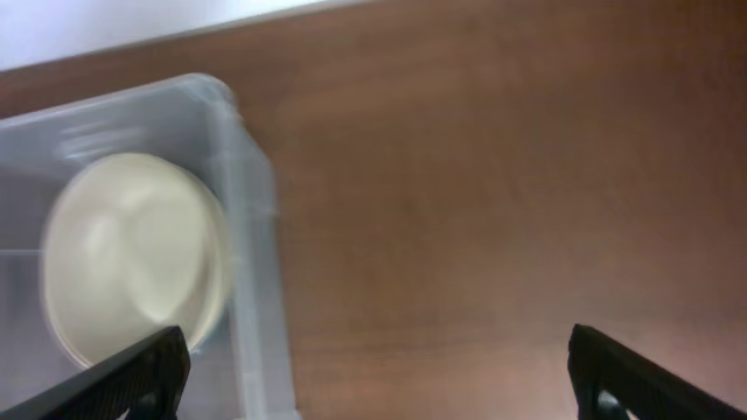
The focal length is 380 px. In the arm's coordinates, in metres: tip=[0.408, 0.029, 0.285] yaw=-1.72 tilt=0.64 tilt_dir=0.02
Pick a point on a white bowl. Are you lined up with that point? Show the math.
White bowl: at (135, 275)
Going straight down, the gripper lands at: (406, 302)
Gap right in the image ≈ -0.285 m
Gap up in the image ≈ 0.024 m
Image right, in the arm's axes = (cos(yaw), sin(yaw)) = (cos(-1.72), sin(-1.72)) = (-0.149, -0.989)
Image up, in the arm's axes = (-sin(yaw), cos(yaw)) = (0.989, -0.149)
Move = gap right × image right + gap up × image up = -0.285 × (-0.149, -0.989) + 0.024 × (0.989, -0.149) = (0.066, 0.278) m
Target = tip + move = (0.408, 0.029) + (0.066, 0.278) = (0.474, 0.307) m
Length of the move = √(0.066² + 0.278²) = 0.286 m
Lined up (within 0.02 m)? 0.286 ≥ 0.02, so no
